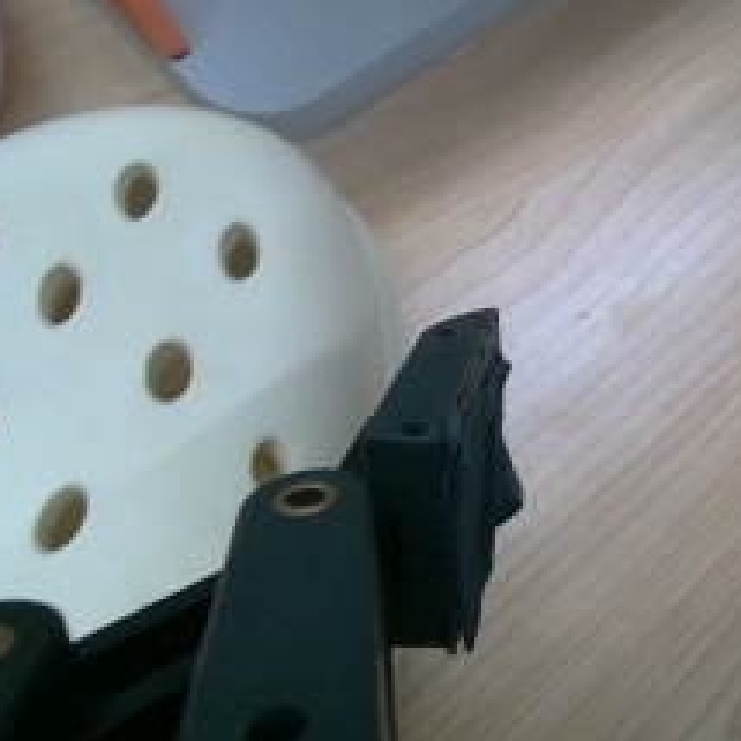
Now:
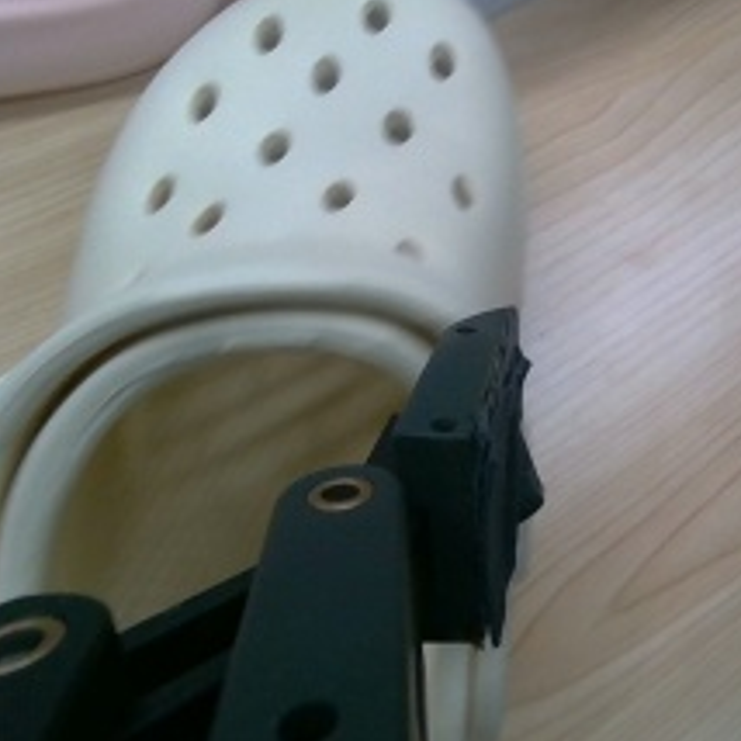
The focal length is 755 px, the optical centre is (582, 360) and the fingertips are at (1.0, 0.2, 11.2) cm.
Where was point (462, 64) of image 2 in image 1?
[270, 252]
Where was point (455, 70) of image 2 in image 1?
[259, 264]
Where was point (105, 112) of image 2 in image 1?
out of view
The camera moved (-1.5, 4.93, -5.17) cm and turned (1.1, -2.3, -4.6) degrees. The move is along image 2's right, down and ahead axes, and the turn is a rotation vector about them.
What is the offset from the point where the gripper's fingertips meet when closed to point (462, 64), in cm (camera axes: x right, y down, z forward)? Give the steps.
Match in image 1: (270, 252)
Lens distortion: small
Corrected for the turn = (270, 252) rotated by (-1.1, 2.3, 4.6) degrees = (315, 245)
Disparity in y = 245 - 64 = 181 px
Pixels from centre = 245 - 360 = -115 px
Depth = (focal length * move down - pixels from centre * move ahead) / disparity = (755 * 4.93 - (-115) * (-5.17)) / 181 = (3722.15 - 594.55) / 181 = 3127.6 / 181 = 17.3 cm
Right of the camera = (x - centre x) * depth / focal length = (462 - 582) * 17.3 / 755 = -2.7 cm
Down from the camera = (y - centre y) * depth / focal length = (64 - 360) * 17.3 / 755 = -6.8 cm
Offset = (right, down, depth) - fingertips = (-2.7, -6.8, 17.3) - (1.0, 0.2, 11.2) = (-3.7, -7.0, 6.1) cm
Between the fingers? no
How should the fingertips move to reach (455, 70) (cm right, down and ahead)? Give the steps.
Match in image 1: (259, 264)
Lens distortion: small
Corrected for the turn = (259, 264) rotated by (-1.1, 2.3, 4.6) degrees = (303, 256)
Disparity in y = 256 - 70 = 186 px
Pixels from centre = 256 - 360 = -104 px
Depth = (focal length * move down - pixels from centre * move ahead) / disparity = (755 * 4.93 - (-104) * (-5.17)) / 186 = (3722.15 - 537.68) / 186 = 3184.47 / 186 = 17.1 cm
Right of the camera = (x - centre x) * depth / focal length = (455 - 582) * 17.1 / 755 = -2.9 cm
Down from the camera = (y - centre y) * depth / focal length = (70 - 360) * 17.1 / 755 = -6.6 cm
Offset = (right, down, depth) - fingertips = (-2.9, -6.6, 17.1) - (1.0, 0.2, 11.2) = (-3.9, -6.8, 5.9) cm
Between the fingers? no
